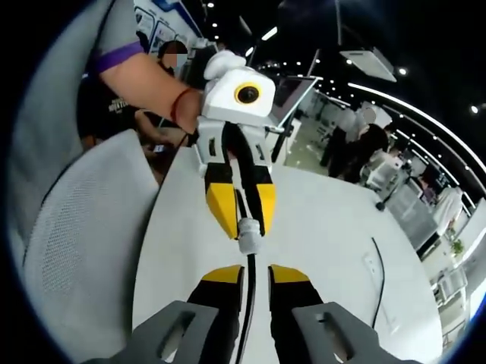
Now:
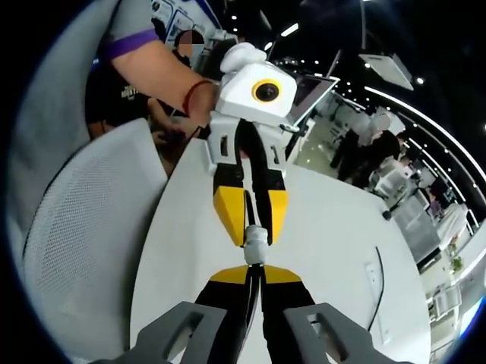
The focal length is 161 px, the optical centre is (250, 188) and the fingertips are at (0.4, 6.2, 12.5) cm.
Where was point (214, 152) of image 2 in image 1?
[203, 154]
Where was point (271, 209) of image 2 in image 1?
[260, 202]
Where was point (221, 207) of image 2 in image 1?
[213, 203]
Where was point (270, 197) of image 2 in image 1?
[259, 190]
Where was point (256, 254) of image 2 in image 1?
[250, 244]
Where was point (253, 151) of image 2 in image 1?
[239, 151]
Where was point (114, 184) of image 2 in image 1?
[108, 194]
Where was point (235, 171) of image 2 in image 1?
[223, 168]
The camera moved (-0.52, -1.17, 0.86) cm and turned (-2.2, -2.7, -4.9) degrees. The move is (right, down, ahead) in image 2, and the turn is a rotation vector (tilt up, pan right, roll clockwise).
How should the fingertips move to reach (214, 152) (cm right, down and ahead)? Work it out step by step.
Same point in image 1: (203, 154)
Lens distortion: small
Corrected for the turn = (203, 154) rotated by (2.2, 2.7, 4.9) degrees = (214, 144)
Shift in y = 144 − 152 = -8 px, too small to triangulate
Depth by eye ≈ 14.3 cm
Right of the camera = (x − centre x) × depth / focal length = (214 − 250) × 14.3 / 161 = -3.2 cm
Down from the camera = (y − centre y) × depth / focal length = (152 − 188) × 14.3 / 161 = -3.2 cm
Offset = (right, down, depth) − fingertips = (-3.2, -3.2, 14.3) − (0.4, 6.2, 12.5) = (-3.6, -9.4, 1.8) cm
Would the fingertips close on that exact spot? no
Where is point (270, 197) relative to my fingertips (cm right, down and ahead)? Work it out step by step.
Same point in image 1: (259, 190)
Lens distortion: small
Corrected for the turn = (259, 190) rotated by (2.2, 2.7, 4.9) degrees = (267, 185)
Shift in y = 185 − 197 = -12 px
Pixels from centre = 185 − 188 = -3 px
Depth = (focal length × move down − pixels from centre × move ahead) / shift = (161 × (-1.17) − (-3) × 0.86) / (-12) = (-188.37 − (-2.58)) / (-12) = -185.79 / (-12) = 15.5 cm
Right of the camera = (x − centre x) × depth / focal length = (270 − 250) × 15.5 / 161 = 1.9 cm
Down from the camera = (y − centre y) × depth / focal length = (197 − 188) × 15.5 / 161 = 0.9 cm
Offset = (right, down, depth) − fingertips = (1.9, 0.9, 15.5) − (0.4, 6.2, 12.5) = (1.5, -5.3, 3.0) cm
Would the fingertips close on that exact spot? no
